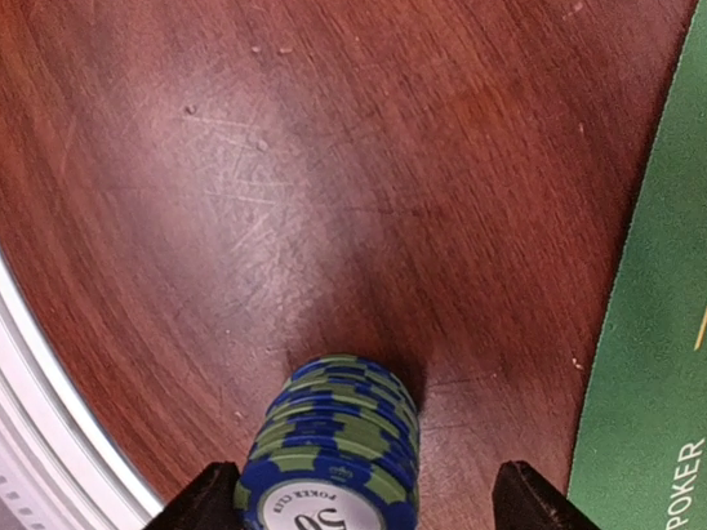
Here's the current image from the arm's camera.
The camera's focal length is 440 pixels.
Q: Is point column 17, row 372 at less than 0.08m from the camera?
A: nope
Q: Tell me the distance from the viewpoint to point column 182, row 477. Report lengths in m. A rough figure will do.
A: 0.14m from the camera.
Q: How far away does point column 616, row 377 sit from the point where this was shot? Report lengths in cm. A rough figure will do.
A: Around 11cm.
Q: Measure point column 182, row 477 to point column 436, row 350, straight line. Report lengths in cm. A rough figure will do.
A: ~11cm
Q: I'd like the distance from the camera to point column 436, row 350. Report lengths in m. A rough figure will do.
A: About 0.12m.
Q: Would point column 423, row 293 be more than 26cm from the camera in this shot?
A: nope
